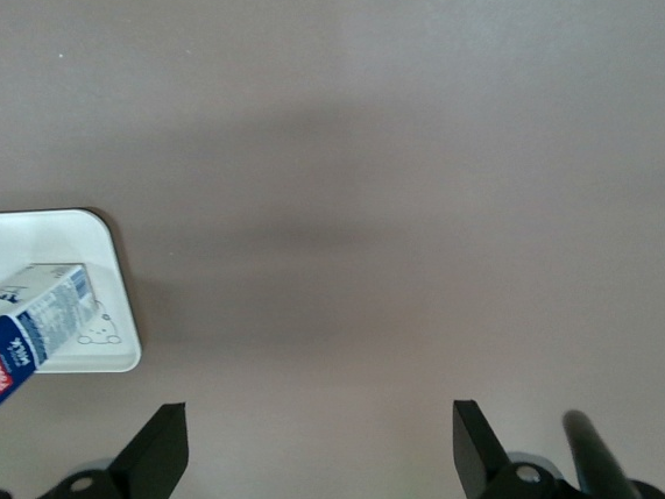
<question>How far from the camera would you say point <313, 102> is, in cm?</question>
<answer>about 45.2cm</answer>
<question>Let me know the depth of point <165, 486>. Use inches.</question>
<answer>about 5.3in</answer>
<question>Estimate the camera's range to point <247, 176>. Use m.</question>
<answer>about 0.489m</answer>
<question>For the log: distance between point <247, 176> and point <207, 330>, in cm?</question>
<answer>about 20.8cm</answer>
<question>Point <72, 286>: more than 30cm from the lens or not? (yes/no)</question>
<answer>yes</answer>
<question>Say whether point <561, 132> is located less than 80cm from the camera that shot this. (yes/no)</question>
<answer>yes</answer>
